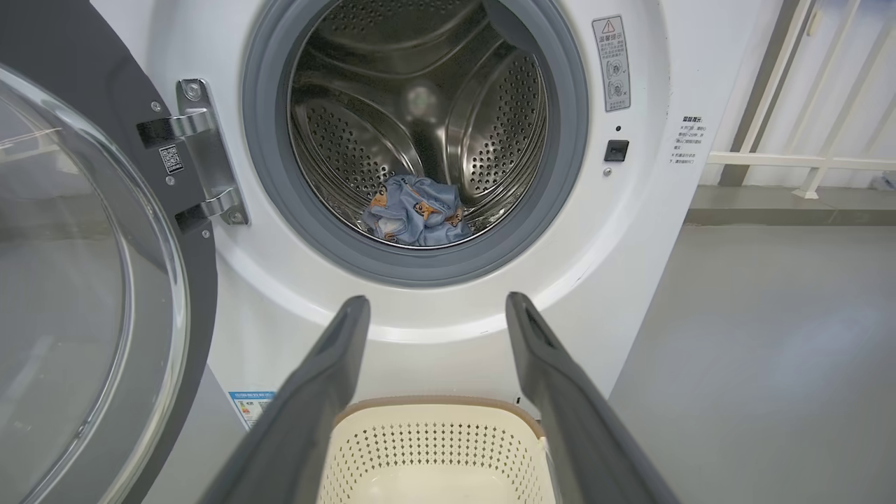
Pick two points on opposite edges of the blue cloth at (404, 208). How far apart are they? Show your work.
Real span ≈ 14.2 cm
Edge pixels: (369, 204), (462, 217)
Span in pixels = √((462 − 369)² + (217 − 204)²) = 94 px
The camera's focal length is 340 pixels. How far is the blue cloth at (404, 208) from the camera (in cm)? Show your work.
Depth = focal length × real span / span in pixels = 340 × 14.2 / 94 = 51.4 cm
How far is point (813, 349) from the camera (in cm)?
71.5
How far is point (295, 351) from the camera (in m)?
0.435
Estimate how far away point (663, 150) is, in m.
0.339
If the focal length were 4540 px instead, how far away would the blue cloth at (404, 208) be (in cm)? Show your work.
Depth = focal length × real span / span in pixels = 4540 × 14.2 / 94 = 685.8 cm
